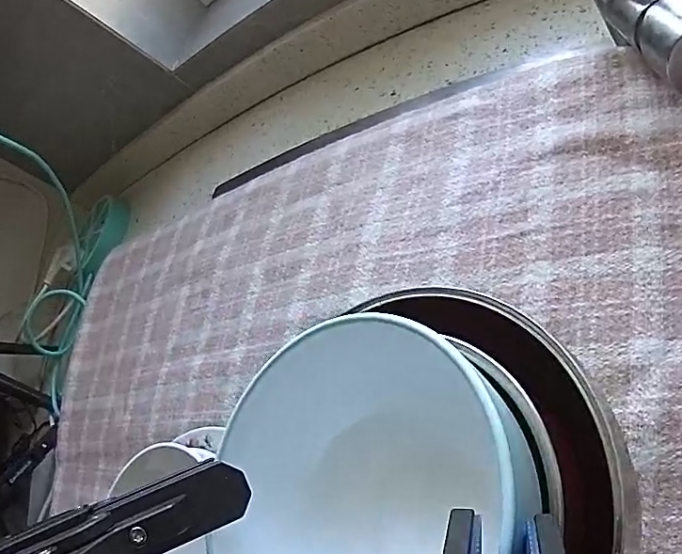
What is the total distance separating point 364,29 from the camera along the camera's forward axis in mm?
468

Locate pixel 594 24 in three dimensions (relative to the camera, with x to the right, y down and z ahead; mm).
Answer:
(150, -171, 326)

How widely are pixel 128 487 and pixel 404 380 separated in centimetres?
22.2

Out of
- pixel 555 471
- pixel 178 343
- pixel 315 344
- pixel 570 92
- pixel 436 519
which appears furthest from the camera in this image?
pixel 178 343

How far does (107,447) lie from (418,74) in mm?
383

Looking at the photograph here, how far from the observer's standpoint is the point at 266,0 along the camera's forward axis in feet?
1.576

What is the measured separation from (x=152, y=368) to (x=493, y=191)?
0.962 feet

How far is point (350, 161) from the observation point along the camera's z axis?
1.207 feet

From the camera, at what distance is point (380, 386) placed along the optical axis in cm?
16.5

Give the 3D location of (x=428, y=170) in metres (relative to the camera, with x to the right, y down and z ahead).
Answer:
(0.046, -0.059, 0.314)

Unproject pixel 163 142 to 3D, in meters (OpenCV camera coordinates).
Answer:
(-0.218, -0.164, 0.664)

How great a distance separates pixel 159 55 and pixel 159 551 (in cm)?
53.6

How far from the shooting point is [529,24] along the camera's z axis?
1.198 ft

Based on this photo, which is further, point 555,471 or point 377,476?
point 377,476

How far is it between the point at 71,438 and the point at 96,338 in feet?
0.326

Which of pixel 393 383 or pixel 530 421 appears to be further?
pixel 393 383

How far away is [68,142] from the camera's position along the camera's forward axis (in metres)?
0.705

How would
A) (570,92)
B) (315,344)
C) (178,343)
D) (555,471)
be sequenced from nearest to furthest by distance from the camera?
(555,471) → (315,344) → (570,92) → (178,343)

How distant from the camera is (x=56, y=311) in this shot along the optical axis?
2.272 ft

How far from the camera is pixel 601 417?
127 millimetres

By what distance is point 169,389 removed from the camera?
402 millimetres

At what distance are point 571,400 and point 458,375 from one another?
0.097 ft

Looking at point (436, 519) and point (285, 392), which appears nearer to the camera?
point (436, 519)
